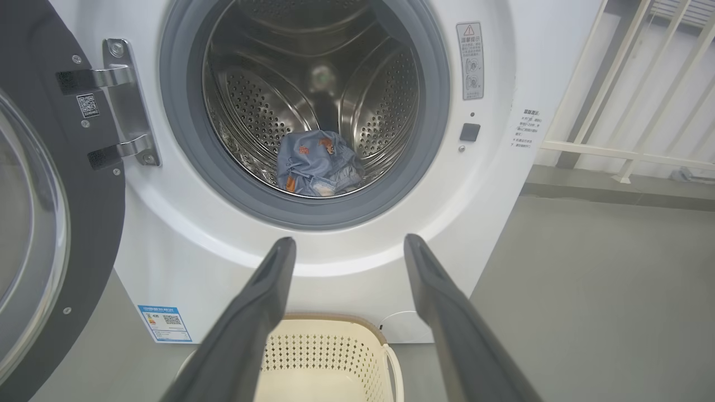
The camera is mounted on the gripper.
pixel (163,297) depth from viewpoint = 0.427 m
distance pixel (589,221) to pixel (441,309) = 1.360 m
pixel (441,309) depth (from camera) = 0.069 m
pixel (601,80)/pixel (577,170) closer to camera = Pixel (601,80)
depth at pixel (589,221) = 1.070 m
pixel (410,363) vs pixel (516,91) farther = Pixel (410,363)
